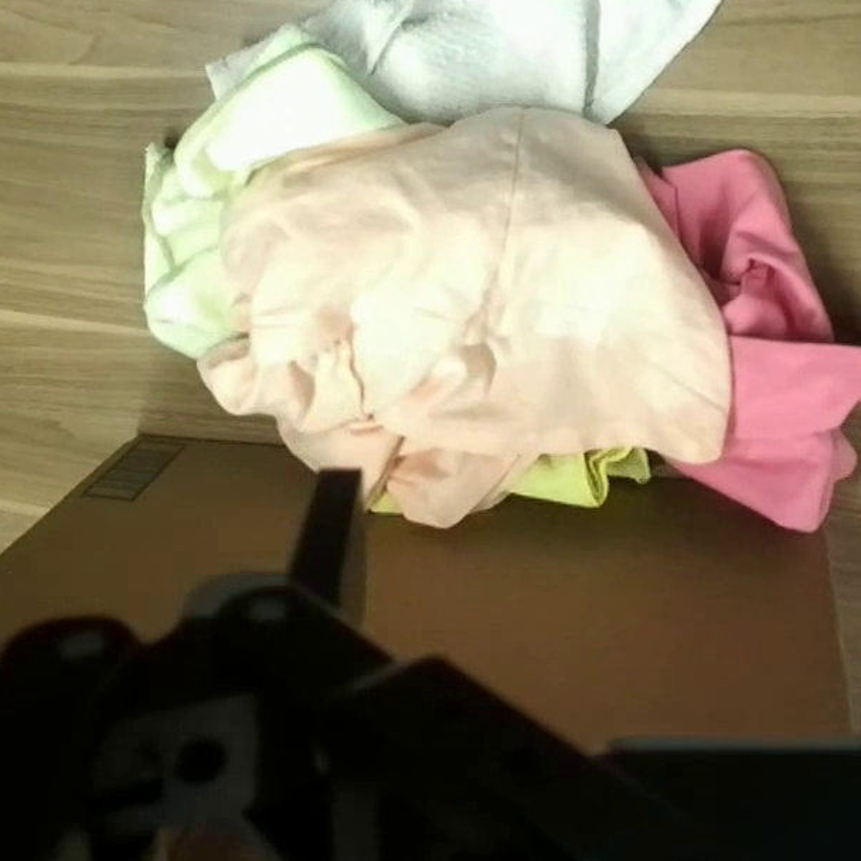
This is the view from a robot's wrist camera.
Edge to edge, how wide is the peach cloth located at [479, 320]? around 26.9 cm
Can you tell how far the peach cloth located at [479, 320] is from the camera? around 53.6 cm
